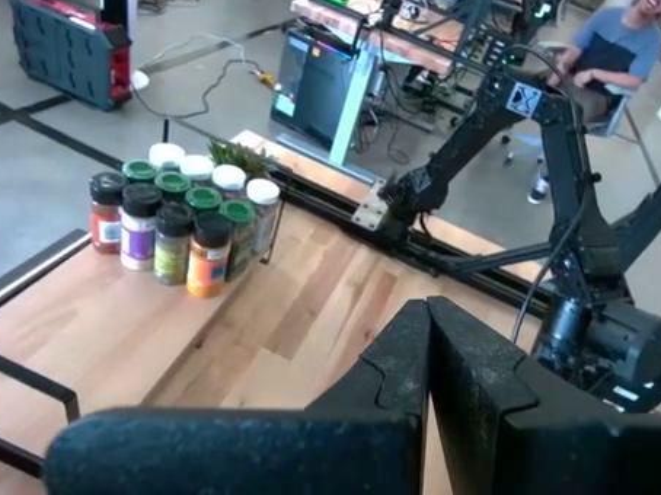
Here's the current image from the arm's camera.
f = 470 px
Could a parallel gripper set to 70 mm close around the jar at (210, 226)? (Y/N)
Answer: Y
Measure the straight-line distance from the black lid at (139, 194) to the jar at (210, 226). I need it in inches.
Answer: Best guess: 3.8 in.
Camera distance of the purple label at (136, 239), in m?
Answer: That's 0.587 m.
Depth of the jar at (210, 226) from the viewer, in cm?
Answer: Approximately 56.5 cm.
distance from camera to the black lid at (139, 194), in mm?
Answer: Its depth is about 567 mm.
